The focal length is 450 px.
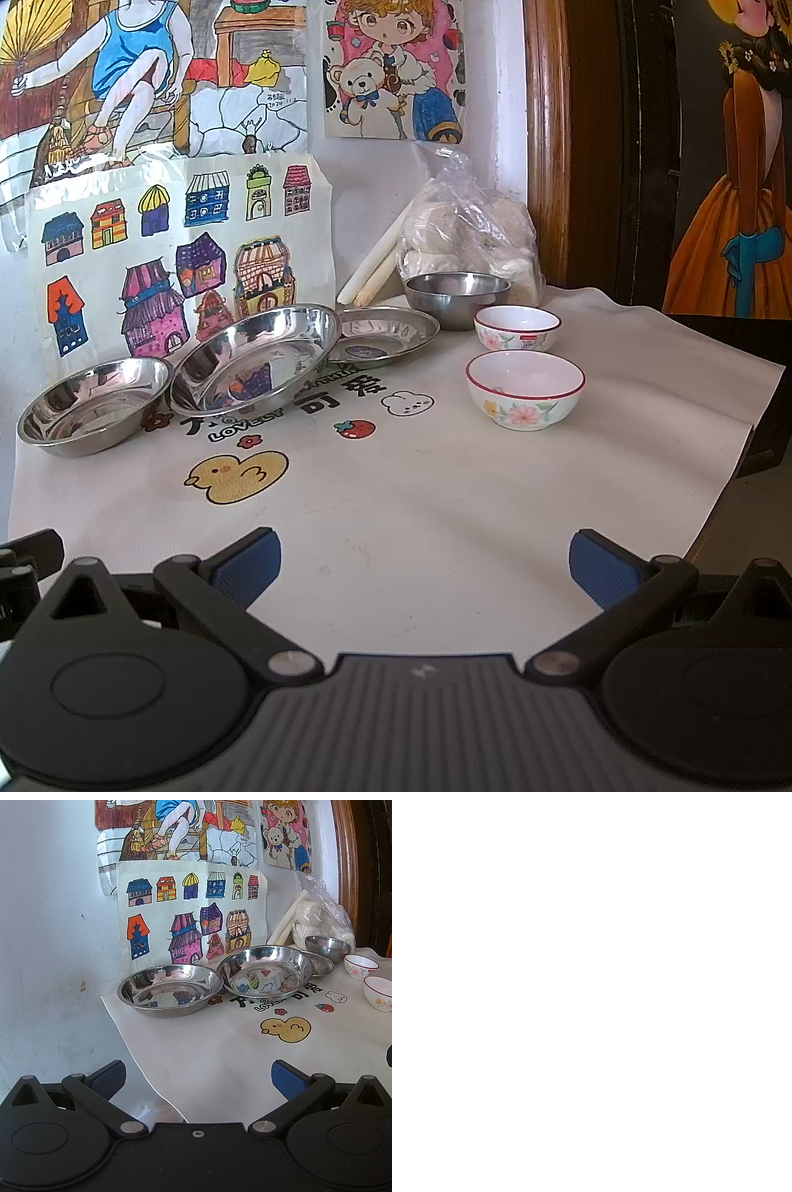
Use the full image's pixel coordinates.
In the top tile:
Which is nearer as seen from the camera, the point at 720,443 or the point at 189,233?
the point at 720,443

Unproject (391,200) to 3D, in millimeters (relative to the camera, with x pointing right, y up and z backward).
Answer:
(-10, 281, -606)

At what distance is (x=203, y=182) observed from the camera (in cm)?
43.3

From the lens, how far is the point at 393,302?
624 millimetres

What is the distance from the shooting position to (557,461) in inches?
11.02

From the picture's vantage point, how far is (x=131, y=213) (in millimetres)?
393

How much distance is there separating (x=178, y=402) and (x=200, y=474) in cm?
8.4

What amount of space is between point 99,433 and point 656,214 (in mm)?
983

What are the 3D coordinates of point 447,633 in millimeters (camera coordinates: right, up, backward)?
(21, -102, -174)

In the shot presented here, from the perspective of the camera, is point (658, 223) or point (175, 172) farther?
point (658, 223)

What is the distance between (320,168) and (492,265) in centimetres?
25.7

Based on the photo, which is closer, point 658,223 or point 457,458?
point 457,458

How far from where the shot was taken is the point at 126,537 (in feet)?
0.747

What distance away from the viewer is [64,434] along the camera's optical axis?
0.320 m

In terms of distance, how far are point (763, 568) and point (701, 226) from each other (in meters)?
1.020

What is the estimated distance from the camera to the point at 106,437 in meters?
0.305

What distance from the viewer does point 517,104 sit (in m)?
0.633
